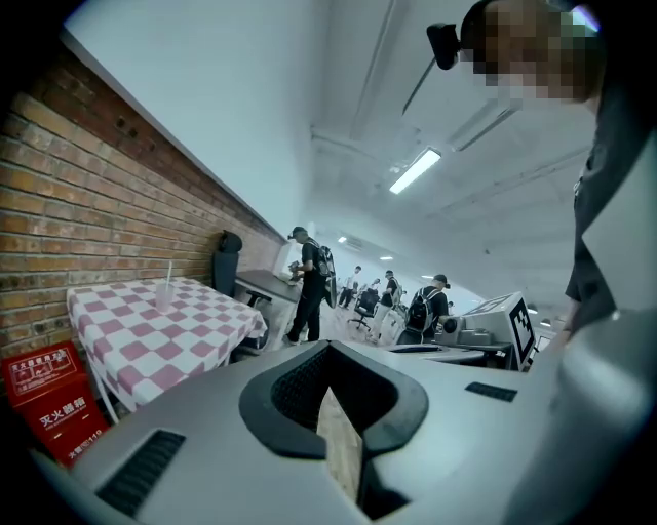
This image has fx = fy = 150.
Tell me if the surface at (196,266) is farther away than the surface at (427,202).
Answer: No
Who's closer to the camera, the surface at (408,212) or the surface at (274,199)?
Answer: The surface at (274,199)
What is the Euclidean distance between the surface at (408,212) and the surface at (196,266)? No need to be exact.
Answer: 4.0m
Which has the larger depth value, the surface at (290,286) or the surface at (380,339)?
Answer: The surface at (380,339)
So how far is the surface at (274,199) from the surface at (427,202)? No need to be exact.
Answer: 3.2m
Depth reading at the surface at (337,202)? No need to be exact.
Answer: 3.4m
